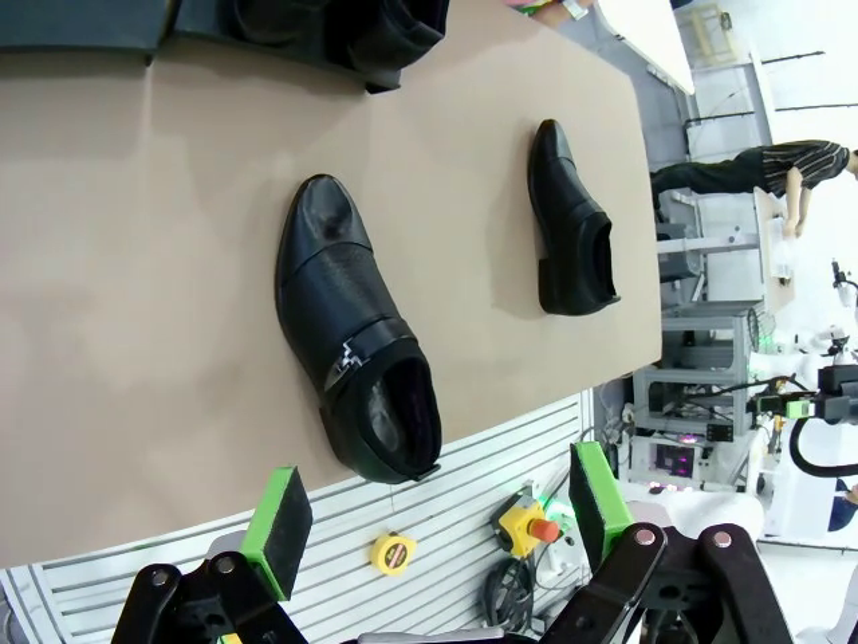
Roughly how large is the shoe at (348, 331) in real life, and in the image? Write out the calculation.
Physical size ≈ 25.3 cm
Opposite edges: (293, 201), (411, 479)
Apparent size = √((411 − 293)² + (479 − 201)²) = 302 px
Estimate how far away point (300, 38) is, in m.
0.340
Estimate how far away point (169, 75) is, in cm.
32.9
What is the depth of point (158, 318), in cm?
33.9
